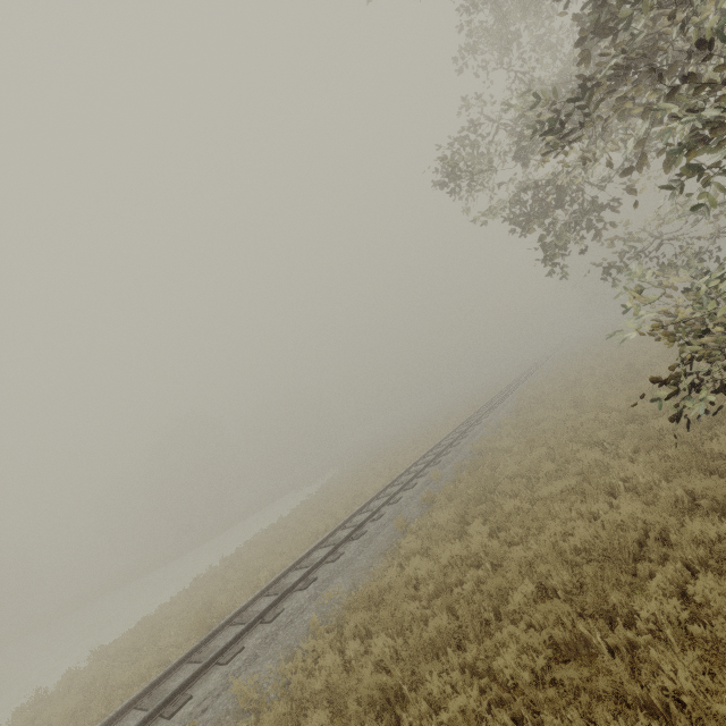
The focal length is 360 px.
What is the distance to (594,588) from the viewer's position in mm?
5020

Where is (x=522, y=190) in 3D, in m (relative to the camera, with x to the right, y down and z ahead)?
(4.20, -4.56, 9.56)

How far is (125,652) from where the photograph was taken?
12938mm

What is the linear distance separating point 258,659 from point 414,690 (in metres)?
3.99

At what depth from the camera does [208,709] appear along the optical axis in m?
6.82

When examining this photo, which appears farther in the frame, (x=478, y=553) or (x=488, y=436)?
(x=488, y=436)

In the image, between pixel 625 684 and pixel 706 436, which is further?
pixel 706 436

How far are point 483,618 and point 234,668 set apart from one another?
18.1ft

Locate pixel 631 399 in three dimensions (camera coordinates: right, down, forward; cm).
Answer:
(943, 130, 1277)

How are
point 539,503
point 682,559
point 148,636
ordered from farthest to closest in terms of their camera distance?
point 148,636
point 539,503
point 682,559

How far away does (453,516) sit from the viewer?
10188 mm

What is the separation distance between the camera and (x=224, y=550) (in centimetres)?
3250

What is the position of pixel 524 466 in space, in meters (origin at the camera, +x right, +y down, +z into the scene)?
(4.88, 3.13, 10.95)

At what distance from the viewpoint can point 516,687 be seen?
186 inches

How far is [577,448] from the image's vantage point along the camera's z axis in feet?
33.9

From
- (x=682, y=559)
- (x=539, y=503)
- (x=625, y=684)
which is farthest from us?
(x=539, y=503)

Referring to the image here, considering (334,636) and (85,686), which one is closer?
(334,636)

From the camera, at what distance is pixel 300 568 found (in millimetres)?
11758
